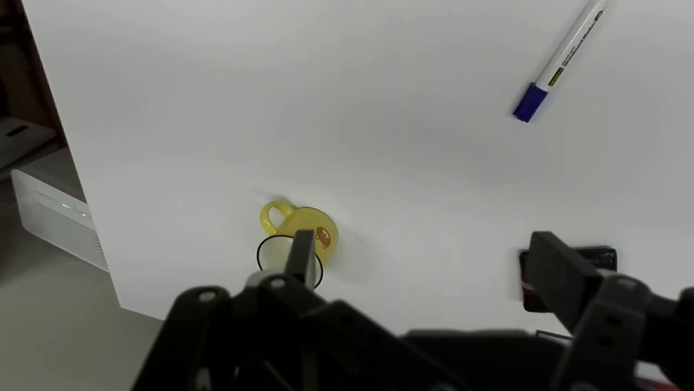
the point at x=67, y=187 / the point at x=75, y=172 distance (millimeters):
75
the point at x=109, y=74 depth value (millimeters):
573
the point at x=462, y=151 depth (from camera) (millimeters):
482
